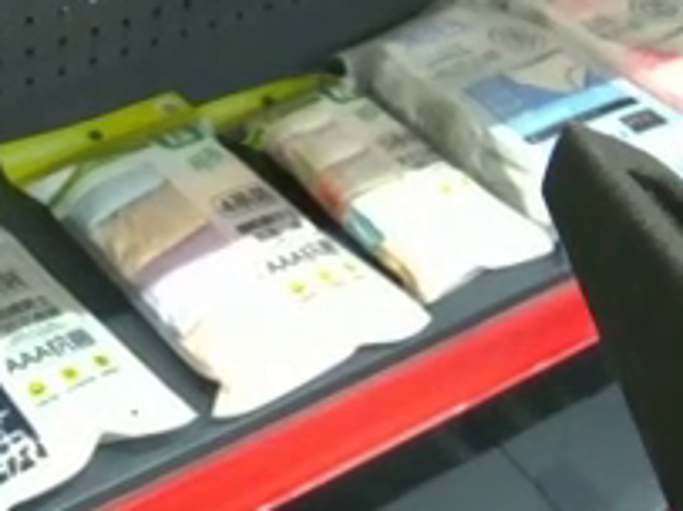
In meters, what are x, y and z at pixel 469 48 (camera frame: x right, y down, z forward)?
(0.081, -0.137, 0.769)

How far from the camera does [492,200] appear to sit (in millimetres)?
706

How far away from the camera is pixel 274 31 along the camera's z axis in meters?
0.80

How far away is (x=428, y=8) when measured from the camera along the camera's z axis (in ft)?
2.92

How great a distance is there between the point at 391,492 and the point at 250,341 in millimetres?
511

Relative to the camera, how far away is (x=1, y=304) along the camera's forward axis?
55.1 cm

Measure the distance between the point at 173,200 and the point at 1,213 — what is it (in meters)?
0.10

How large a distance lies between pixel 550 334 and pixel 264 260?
18.5 centimetres

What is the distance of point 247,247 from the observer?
2.052 feet

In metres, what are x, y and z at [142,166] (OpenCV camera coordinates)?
(-0.119, -0.053, 0.659)

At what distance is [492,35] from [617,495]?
517mm

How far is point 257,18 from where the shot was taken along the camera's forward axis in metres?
0.78

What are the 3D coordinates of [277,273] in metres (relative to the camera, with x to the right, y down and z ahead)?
(-0.036, 0.011, 0.616)

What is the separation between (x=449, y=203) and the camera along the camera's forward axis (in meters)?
0.69

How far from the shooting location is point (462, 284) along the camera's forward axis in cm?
67.0

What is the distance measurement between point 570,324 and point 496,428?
439 mm

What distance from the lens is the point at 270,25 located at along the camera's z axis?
2.597 feet
